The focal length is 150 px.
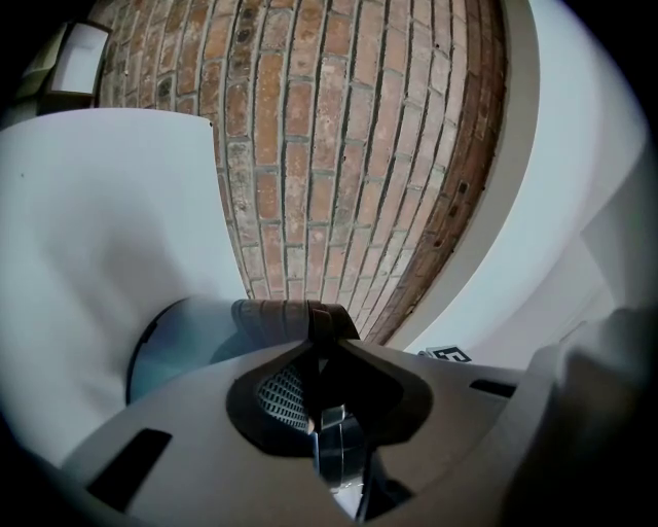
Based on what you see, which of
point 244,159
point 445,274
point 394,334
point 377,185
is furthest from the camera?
point 394,334

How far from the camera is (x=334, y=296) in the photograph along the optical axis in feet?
1.773

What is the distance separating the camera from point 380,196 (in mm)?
344

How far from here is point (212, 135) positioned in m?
0.199

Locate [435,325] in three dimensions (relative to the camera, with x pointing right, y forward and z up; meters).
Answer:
(0.443, 0.525, -0.255)

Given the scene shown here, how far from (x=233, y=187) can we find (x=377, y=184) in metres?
0.321

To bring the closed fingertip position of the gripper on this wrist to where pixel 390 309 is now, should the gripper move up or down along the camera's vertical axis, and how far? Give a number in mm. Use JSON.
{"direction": "down", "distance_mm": 156}

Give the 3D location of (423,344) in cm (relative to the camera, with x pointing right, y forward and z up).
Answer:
(47.0, 62.7, -39.5)

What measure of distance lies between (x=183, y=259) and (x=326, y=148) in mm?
312

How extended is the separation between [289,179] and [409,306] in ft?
2.307

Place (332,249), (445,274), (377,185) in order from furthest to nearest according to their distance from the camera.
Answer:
(445,274)
(332,249)
(377,185)

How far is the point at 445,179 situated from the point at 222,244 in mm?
575

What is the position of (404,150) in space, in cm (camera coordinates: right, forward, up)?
(17.7, 28.2, 25.1)

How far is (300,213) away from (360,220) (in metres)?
0.148

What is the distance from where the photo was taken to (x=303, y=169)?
290 millimetres

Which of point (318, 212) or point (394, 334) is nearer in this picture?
point (318, 212)

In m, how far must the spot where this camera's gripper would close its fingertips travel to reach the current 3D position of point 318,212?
0.297

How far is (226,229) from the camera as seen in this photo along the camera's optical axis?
12.66 inches

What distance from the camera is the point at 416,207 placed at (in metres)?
0.371

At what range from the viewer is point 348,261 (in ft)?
1.489

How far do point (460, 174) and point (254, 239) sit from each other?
23.08 inches

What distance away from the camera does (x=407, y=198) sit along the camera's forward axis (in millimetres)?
353

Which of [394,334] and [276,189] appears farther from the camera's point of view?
[394,334]

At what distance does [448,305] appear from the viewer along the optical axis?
0.446 metres

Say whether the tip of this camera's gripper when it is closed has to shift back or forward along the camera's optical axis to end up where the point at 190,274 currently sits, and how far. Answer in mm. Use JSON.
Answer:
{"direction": "forward", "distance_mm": 65}

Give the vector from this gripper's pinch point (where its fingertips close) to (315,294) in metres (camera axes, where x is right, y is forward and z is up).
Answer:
(-0.044, 0.411, -0.057)

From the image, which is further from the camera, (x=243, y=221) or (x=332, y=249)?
(x=332, y=249)
